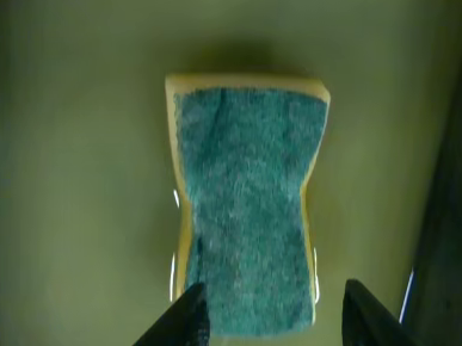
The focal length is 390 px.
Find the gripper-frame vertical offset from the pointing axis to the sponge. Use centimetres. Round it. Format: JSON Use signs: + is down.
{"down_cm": -3}
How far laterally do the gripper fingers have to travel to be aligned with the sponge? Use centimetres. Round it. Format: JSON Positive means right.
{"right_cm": -1}
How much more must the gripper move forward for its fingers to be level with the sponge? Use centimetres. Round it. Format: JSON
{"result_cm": 4}
